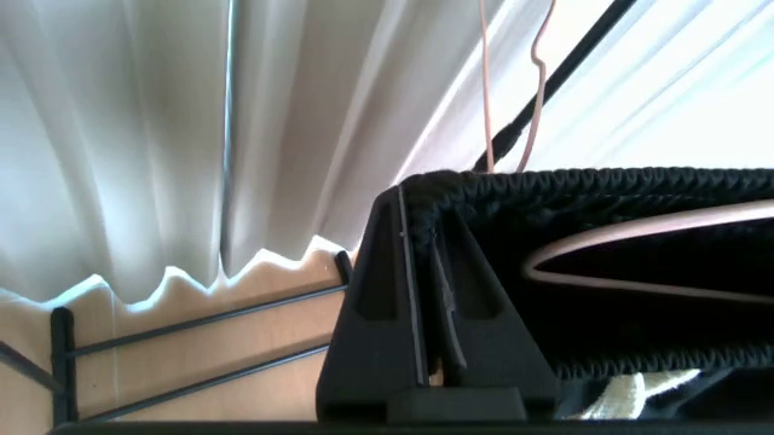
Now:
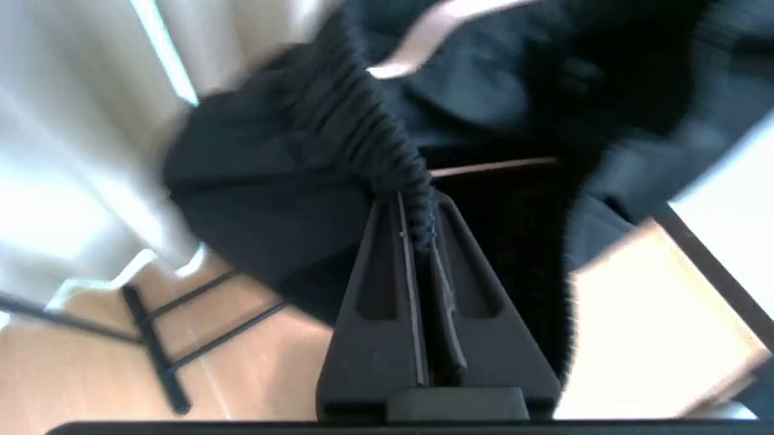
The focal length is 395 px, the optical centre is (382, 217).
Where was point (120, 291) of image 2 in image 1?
[51, 315]
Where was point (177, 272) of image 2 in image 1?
[128, 307]
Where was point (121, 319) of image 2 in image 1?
[41, 349]
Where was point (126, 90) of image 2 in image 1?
[167, 98]
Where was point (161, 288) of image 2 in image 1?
[102, 322]
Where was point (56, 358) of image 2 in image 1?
out of view
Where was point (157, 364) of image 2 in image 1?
[63, 414]
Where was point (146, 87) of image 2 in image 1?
[189, 103]
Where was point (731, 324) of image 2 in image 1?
out of view
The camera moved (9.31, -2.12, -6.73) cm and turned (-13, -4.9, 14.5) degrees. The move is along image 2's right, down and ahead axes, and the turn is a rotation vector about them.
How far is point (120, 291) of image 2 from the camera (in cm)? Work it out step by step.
Same point in image 1: (51, 315)
Lens distortion: small
Corrected for the turn = (51, 315) rotated by (13, 4.9, -14.5) degrees = (138, 288)
Shift in x = 138 − 120 = 18 px
Pixels from centre = 138 − 382 = -244 px
Depth = (focal length × move right − pixels from centre × move ahead) ÷ shift = (395 × 9.31 − (-244) × (-6.73)) ÷ 18 = (3677.45 − 1642.12) ÷ 18 = 2035.33 ÷ 18 = 113.1 cm
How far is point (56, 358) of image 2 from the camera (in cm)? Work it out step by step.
Same point in image 1: out of view, so can't triangulate
Depth ≈ 105.5 cm
